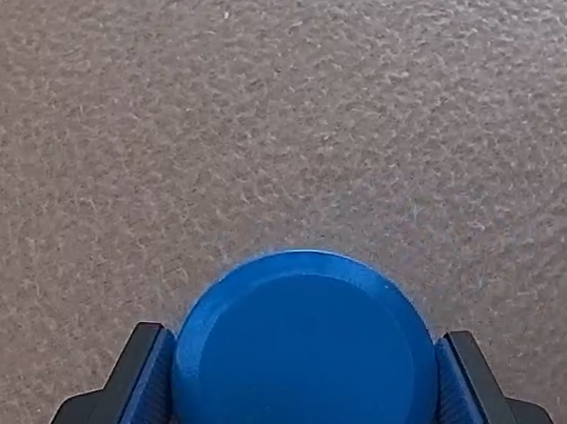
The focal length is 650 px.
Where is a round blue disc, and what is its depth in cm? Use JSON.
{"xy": [302, 367], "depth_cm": 10.5}
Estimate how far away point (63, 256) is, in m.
0.138
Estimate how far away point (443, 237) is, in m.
0.147
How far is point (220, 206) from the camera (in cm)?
14.6
